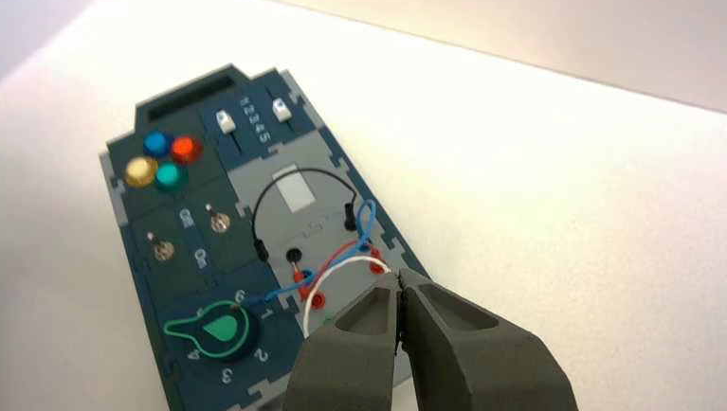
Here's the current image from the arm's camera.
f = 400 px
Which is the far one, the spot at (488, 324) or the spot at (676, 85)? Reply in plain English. Comparing how far the spot at (488, 324) and the spot at (676, 85) are from the camera, the farther is the spot at (676, 85).
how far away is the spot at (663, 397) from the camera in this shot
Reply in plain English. Measured from the camera, the spot at (663, 397) is 33.6 cm away.
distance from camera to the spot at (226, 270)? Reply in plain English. The distance between the lens and the spot at (226, 270) is 34.4 cm.
